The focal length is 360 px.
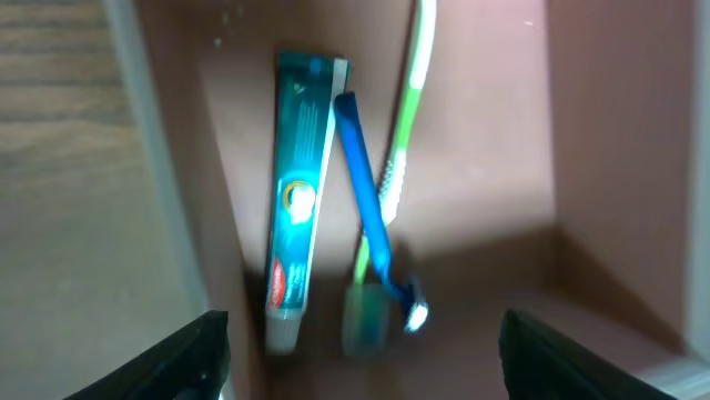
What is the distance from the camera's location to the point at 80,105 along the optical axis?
6.11 inches

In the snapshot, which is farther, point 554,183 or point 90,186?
point 554,183

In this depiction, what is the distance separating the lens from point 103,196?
164mm

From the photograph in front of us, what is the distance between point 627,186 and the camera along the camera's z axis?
0.173 meters

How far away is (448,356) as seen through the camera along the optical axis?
0.183m

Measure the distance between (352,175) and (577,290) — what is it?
5.96 inches

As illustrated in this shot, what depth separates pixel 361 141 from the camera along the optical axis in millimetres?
172

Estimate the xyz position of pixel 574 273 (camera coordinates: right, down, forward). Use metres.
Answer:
(0.129, 0.043, 0.212)

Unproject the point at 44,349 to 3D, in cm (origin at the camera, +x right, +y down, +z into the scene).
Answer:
(-14.9, 7.1, 17.0)

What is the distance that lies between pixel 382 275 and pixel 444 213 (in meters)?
0.050

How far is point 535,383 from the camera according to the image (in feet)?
0.259

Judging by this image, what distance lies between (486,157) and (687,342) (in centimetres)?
12.3

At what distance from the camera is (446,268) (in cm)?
21.2

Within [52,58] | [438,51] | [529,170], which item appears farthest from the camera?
[529,170]

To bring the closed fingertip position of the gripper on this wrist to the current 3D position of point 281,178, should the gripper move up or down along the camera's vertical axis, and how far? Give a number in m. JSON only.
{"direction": "up", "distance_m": 0.044}

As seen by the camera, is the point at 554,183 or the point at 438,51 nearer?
the point at 438,51

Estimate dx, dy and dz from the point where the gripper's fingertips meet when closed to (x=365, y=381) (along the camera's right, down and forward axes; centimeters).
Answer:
(0.5, 5.6, 8.2)

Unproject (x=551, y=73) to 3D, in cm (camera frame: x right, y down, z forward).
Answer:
(10.9, -7.1, 20.0)

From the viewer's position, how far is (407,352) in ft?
0.625

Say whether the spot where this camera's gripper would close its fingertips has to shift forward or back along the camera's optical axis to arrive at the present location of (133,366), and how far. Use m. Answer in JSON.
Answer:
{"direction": "back", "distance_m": 0.029}

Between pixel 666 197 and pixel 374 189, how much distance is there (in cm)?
13.0

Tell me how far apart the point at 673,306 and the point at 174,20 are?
25.6 cm

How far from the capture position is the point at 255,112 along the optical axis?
172mm

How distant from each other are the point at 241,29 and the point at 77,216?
0.114 m

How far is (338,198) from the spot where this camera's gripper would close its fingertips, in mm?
99

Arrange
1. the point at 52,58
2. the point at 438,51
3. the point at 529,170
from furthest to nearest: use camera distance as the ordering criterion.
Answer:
the point at 529,170
the point at 438,51
the point at 52,58

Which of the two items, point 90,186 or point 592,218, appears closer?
point 90,186
